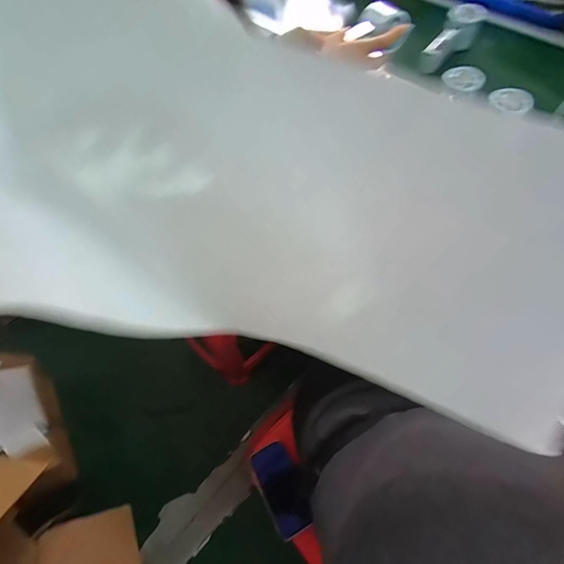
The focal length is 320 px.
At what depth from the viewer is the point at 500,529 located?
0.184m

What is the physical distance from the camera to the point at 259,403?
3.401 ft

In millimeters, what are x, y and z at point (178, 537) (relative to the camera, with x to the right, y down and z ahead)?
(-282, 697, 861)

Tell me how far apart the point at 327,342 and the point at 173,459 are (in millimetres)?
914

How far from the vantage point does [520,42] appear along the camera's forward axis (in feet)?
2.430

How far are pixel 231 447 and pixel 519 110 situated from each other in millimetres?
1075

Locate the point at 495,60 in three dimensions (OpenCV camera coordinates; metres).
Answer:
(0.539, -0.559, 0.799)

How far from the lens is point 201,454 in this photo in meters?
0.972

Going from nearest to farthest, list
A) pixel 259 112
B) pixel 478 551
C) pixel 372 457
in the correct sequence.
pixel 478 551 → pixel 259 112 → pixel 372 457

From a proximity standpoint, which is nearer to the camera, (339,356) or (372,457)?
(339,356)

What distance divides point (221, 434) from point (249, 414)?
0.106 metres

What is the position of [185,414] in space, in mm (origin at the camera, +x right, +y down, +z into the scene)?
(-303, 417, 993)

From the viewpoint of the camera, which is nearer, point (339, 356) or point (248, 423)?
point (339, 356)

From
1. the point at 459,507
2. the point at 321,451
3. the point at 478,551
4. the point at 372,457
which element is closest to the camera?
the point at 478,551

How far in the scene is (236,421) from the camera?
3.350ft

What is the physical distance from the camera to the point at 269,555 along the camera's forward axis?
87.3 cm

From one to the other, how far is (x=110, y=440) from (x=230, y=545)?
1.449 ft

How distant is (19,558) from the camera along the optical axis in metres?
0.636

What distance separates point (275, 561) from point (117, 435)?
0.557m

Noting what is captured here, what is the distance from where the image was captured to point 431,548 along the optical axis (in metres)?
0.181

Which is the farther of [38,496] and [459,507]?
[38,496]

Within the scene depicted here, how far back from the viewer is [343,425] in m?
0.430
